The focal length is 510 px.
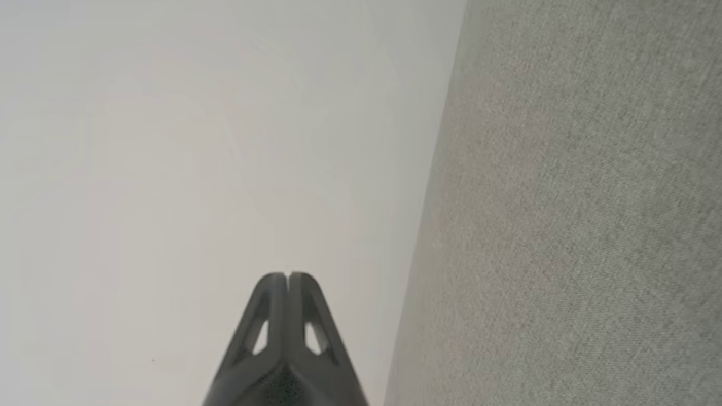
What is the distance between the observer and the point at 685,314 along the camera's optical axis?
0.543 feet

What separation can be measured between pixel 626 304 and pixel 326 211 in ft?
1.436

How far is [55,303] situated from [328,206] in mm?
365

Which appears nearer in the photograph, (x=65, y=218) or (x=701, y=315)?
(x=701, y=315)

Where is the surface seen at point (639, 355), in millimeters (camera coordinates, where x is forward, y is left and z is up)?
(182, -93, -52)

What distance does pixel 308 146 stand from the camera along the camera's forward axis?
57.8cm

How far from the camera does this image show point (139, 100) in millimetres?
524

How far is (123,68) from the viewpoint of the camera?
0.513 m

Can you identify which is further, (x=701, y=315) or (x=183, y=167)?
(x=183, y=167)

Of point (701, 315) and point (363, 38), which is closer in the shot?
point (701, 315)

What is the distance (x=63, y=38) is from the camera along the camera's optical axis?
0.492 metres

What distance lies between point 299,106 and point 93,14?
0.233 metres

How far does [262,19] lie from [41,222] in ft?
1.132

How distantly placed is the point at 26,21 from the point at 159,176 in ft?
0.672

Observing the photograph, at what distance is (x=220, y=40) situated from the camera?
0.539m

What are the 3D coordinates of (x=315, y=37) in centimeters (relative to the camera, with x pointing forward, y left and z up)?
(56.3, 5.2, 18.1)

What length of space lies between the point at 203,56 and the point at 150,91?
69mm

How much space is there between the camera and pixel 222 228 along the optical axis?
584 millimetres

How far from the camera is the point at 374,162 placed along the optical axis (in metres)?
0.607

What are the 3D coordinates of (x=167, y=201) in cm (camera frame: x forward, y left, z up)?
(55.9, 22.3, 0.3)

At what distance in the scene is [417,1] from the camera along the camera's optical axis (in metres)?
0.582
